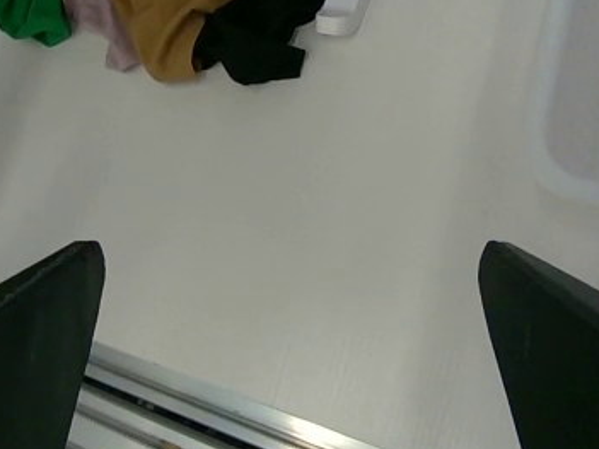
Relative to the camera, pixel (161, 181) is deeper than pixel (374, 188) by 0.079 m.
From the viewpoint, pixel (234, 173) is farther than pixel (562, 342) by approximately 0.450 m.
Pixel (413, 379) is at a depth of 0.461 m.
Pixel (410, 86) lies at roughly 0.515 m from the camera.
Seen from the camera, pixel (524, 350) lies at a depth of 0.124 m.
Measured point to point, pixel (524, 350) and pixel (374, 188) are 0.384 m apart.
